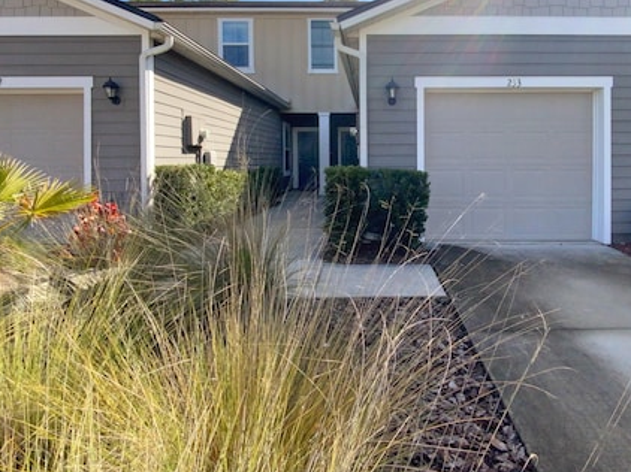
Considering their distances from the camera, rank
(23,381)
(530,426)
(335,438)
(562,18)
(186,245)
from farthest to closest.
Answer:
(562,18) → (186,245) → (530,426) → (23,381) → (335,438)

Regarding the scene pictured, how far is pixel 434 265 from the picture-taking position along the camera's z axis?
670cm

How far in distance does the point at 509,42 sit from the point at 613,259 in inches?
137

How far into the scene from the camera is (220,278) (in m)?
3.83

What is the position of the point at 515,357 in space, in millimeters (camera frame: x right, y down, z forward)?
(1451, 877, 3844)

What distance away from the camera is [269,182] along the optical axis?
39.5 feet

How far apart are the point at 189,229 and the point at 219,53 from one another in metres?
13.4

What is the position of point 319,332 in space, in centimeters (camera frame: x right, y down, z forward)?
(3, 51, 292)

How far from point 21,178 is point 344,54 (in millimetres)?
5743

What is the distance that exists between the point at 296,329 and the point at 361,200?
4.44m

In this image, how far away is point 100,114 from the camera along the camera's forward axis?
8352mm

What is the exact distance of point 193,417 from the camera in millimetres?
1952

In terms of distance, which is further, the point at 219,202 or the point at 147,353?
the point at 219,202

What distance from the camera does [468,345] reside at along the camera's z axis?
4.07 meters

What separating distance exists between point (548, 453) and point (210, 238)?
2756mm

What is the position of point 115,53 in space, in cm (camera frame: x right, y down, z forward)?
(-304, -282, 820)

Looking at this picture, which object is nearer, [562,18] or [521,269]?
[521,269]

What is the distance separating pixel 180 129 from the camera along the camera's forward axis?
9.48 metres

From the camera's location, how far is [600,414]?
3.06 meters

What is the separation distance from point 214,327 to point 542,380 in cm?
226

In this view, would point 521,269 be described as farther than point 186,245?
Yes

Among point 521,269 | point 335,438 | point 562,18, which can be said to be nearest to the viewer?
point 335,438

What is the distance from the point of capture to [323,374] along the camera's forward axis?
2391mm
